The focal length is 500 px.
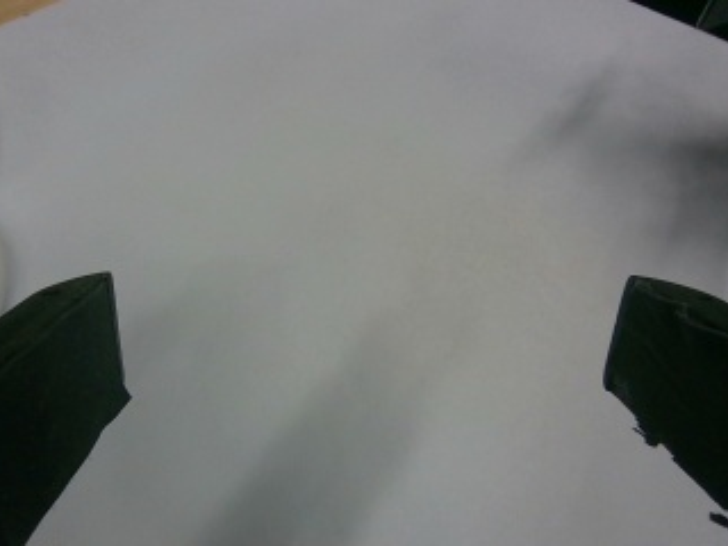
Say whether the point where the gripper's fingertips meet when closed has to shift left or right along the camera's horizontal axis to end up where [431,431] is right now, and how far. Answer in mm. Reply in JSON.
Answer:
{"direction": "right", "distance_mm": 29}

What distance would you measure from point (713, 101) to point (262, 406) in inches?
16.67

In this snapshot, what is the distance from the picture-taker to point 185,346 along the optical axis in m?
0.21

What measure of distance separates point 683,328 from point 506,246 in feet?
0.68

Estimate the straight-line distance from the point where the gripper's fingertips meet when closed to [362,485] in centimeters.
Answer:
11.0

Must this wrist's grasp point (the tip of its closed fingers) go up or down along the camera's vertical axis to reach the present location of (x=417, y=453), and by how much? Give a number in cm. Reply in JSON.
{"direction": "down", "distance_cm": 6.7}

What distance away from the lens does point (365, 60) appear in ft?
1.17

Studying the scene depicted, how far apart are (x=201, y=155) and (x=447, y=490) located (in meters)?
0.21

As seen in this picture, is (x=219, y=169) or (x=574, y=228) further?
(x=574, y=228)

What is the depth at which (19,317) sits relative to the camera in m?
0.07

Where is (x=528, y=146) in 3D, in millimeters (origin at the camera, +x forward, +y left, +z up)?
(337, -108, 83)

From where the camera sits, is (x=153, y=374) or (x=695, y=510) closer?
(x=153, y=374)

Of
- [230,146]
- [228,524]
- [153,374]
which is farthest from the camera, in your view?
[230,146]

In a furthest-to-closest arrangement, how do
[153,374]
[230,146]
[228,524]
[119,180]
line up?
[230,146], [119,180], [153,374], [228,524]

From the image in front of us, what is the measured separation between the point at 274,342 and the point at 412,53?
0.851 ft

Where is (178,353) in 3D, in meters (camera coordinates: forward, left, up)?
(0.205, 0.080, -0.035)

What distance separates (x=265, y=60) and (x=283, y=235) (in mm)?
152

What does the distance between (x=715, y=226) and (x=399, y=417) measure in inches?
9.85

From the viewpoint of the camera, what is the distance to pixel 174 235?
238 millimetres

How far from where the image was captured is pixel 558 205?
0.31 meters

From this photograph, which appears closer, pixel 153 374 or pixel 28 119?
pixel 153 374

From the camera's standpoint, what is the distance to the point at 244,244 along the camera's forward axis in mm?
244

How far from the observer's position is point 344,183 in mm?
283

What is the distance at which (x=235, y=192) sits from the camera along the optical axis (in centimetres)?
26.1

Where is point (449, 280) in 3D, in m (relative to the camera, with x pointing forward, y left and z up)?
(0.259, -0.043, -0.004)

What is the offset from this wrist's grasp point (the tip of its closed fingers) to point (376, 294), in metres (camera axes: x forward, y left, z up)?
(0.131, -0.007, -0.003)

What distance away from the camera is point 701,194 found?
0.34m
